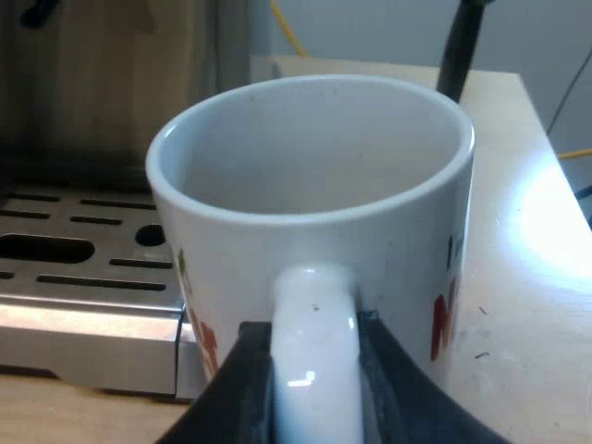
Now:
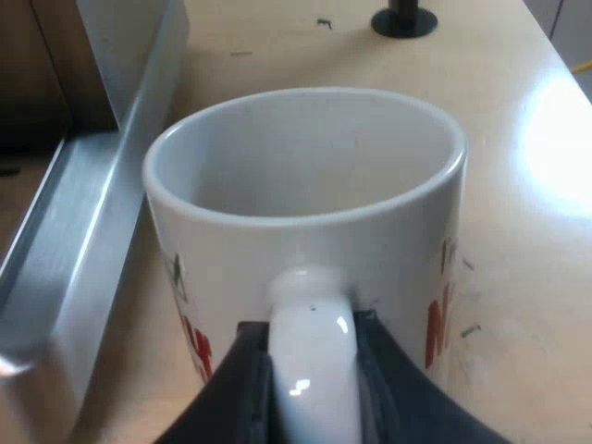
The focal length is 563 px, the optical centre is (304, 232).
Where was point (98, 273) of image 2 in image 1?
hidden
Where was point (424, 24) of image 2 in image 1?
hidden
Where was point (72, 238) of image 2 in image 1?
hidden
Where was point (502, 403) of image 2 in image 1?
[501, 405]
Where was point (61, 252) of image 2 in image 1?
hidden
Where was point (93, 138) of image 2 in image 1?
hidden
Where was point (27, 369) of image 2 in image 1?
hidden
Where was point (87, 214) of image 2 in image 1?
hidden
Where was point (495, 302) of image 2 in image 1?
[500, 338]
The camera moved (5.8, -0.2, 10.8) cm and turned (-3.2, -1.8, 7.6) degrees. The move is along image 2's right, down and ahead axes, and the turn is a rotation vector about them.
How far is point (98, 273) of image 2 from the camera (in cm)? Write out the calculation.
In image 1: hidden, so can't triangulate
Depth ~ 22.2 cm
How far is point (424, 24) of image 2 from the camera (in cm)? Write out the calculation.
In image 1: hidden, so can't triangulate
Depth ~ 43.6 cm
